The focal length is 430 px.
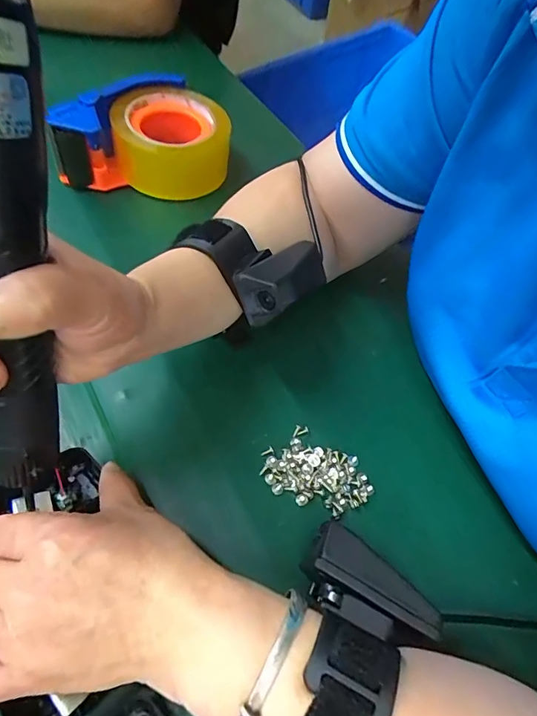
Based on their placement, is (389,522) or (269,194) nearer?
(389,522)

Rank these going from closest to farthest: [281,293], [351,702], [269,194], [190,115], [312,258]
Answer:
[351,702], [281,293], [312,258], [269,194], [190,115]

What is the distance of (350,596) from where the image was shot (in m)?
0.21

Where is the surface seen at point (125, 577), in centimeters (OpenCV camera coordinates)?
(-6.0, 9.2, 18.4)

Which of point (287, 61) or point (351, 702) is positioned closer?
point (351, 702)

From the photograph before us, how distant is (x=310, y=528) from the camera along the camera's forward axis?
263mm

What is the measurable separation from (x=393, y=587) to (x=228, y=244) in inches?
8.16

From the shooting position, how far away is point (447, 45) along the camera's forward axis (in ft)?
0.72

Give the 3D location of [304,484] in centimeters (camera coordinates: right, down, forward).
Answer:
(2.3, 8.0, 27.6)

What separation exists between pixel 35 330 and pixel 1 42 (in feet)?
0.27

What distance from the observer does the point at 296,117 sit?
1.00 m

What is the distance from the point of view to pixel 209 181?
39.9 cm

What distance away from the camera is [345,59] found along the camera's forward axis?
1.02 m

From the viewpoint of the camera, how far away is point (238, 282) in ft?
0.78

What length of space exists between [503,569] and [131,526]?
8.80 inches

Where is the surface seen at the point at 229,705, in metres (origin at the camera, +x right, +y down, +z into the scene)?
(-0.015, 0.135, 0.171)

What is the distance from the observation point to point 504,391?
0.818ft

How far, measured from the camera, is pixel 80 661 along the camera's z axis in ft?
0.59

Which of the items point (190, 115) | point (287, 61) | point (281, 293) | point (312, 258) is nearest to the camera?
point (281, 293)

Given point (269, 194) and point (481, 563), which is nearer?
point (481, 563)

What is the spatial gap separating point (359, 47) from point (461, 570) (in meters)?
1.16

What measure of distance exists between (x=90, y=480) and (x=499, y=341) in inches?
10.31

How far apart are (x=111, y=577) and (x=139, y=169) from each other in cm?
32.3
